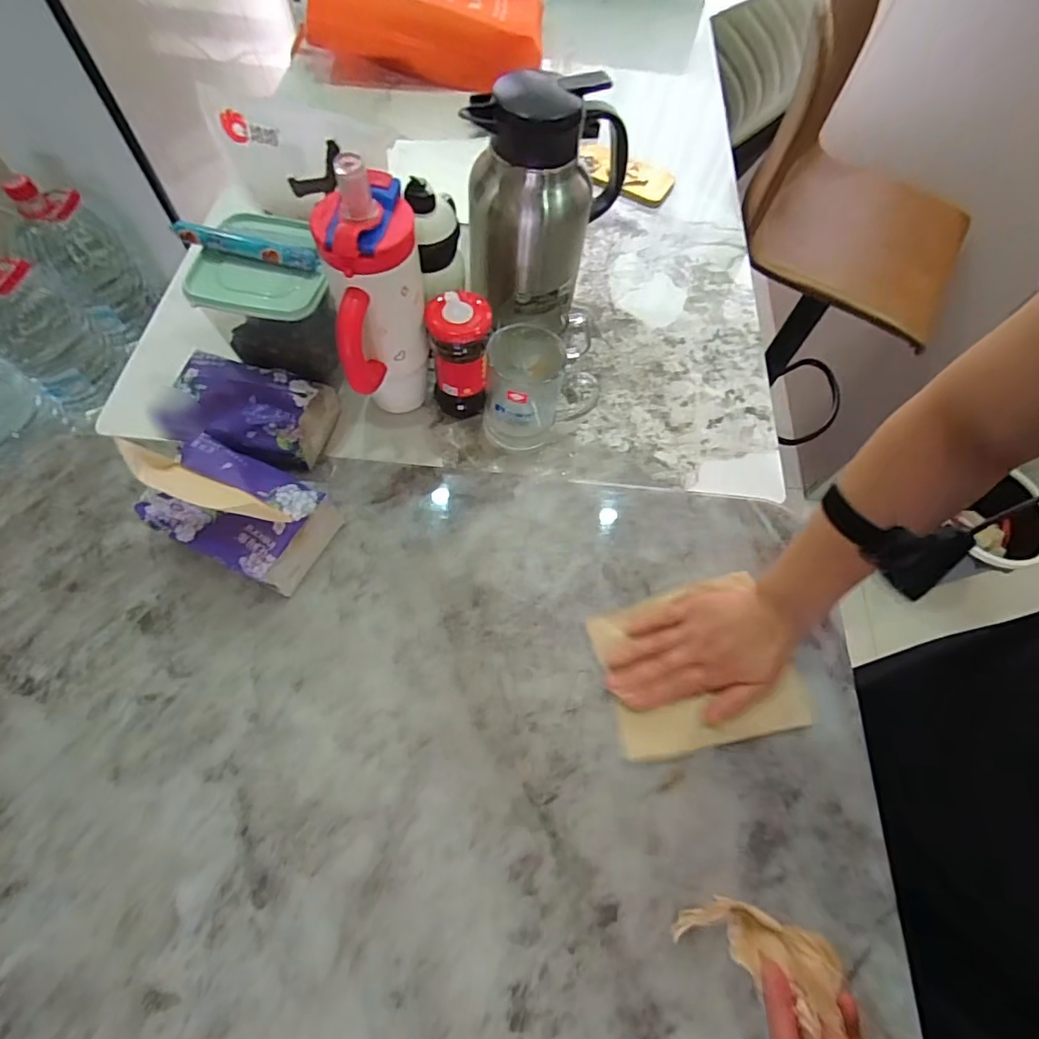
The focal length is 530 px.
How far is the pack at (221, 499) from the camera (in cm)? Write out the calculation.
Edges: (115, 439), (304, 577)
Physical size ≈ 21.6 cm
Apparent size = sqrt((304 - 115)^2 + (577 - 439)^2) = 234 px
Distance = focal length * physical size / apparent size = 530 * 21.6 / 234 = 48.9 cm
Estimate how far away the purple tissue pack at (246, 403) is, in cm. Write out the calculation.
Edges: (169, 391), (331, 433)
Physical size ≈ 17.9 cm
Apparent size = sqrt((331 - 169)^2 + (433 - 391)^2) = 167 px
Distance = focal length * physical size / apparent size = 530 * 17.9 / 167 = 56.8 cm
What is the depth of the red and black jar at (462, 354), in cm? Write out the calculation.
Edges: (458, 290), (458, 419)
Physical size ≈ 14.1 cm
Apparent size = 419 - 290 = 129 px
Distance = focal length * physical size / apparent size = 530 * 14.1 / 129 = 57.9 cm
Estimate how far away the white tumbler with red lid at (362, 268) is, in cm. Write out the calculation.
Edges: (353, 155), (389, 413)
Physical size ≈ 25.4 cm
Apparent size = sqrt((389 - 353)^2 + (413 - 155)^2) = 260 px
Distance = focal length * physical size / apparent size = 530 * 25.4 / 260 = 51.8 cm
